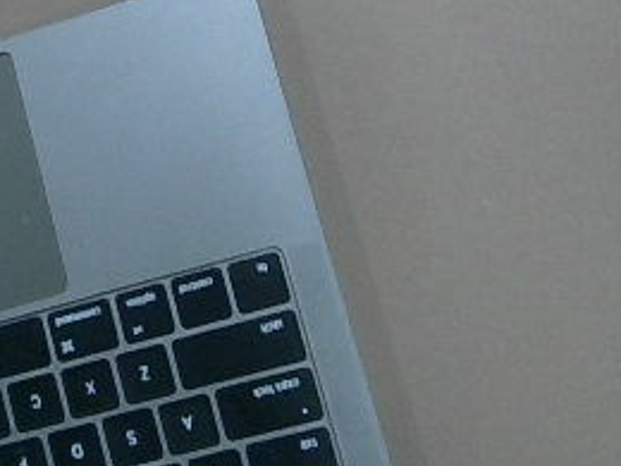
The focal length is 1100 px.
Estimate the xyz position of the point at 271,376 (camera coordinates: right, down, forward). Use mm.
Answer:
(-13, 46, 360)

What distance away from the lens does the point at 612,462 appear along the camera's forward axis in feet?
1.18

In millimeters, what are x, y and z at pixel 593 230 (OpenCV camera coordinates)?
(86, -1, 361)

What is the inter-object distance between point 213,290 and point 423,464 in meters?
0.09

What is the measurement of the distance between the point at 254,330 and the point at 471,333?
2.68 inches

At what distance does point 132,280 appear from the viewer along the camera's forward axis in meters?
0.36

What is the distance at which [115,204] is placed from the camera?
0.36 meters

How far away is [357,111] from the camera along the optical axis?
1.199ft

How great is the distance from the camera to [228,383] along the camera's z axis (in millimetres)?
361

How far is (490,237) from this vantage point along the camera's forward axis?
0.36m

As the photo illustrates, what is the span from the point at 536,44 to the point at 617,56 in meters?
0.02

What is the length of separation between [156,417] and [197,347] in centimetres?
2.7

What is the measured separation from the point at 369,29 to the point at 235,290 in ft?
0.32

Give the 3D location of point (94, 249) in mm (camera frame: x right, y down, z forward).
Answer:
(-72, 6, 365)

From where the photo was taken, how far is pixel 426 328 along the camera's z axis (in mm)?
363

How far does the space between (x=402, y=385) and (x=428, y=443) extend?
0.063ft

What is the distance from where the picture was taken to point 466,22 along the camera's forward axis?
0.36 meters

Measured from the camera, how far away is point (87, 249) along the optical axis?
0.36 metres
